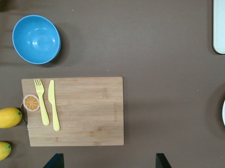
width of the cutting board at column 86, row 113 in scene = 13 in.
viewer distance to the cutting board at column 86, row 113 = 21 in.
